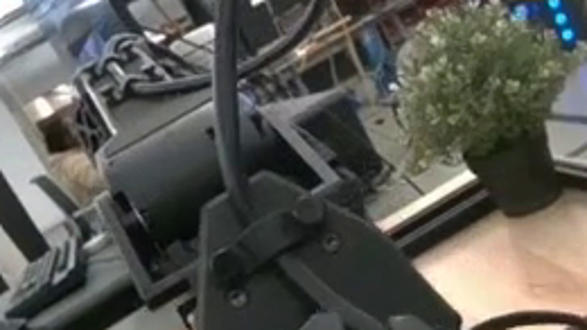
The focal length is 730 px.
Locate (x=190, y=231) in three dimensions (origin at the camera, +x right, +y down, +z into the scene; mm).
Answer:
(-38, 25, 268)

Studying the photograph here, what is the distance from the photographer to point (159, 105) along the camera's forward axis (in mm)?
334

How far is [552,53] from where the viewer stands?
0.690m

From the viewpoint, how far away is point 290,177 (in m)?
0.266

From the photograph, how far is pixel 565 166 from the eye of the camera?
75.6 centimetres

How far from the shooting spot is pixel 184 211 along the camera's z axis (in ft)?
0.877

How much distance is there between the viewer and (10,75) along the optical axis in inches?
160.53

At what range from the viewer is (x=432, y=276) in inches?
28.50

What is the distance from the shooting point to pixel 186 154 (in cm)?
27.2

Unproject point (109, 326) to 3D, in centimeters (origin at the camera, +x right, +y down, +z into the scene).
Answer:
(-29.2, 25.7, 114.9)

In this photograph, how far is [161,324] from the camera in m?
1.063

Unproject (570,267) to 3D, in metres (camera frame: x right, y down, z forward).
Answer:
(0.229, 0.085, 0.601)
